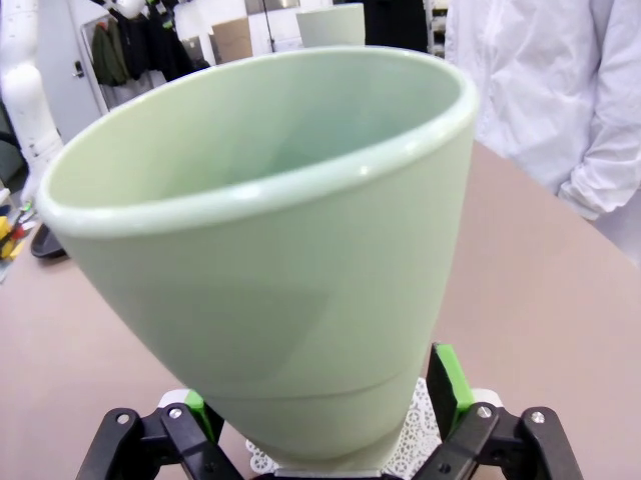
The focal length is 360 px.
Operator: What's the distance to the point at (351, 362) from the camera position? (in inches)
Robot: 2.5 in
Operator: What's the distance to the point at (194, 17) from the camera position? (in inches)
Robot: 124.9 in
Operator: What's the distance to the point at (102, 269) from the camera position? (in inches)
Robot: 2.0 in
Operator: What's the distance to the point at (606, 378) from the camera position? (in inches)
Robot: 6.0 in
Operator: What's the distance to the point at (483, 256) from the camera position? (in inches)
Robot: 9.6 in
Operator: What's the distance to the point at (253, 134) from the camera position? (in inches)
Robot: 4.0 in
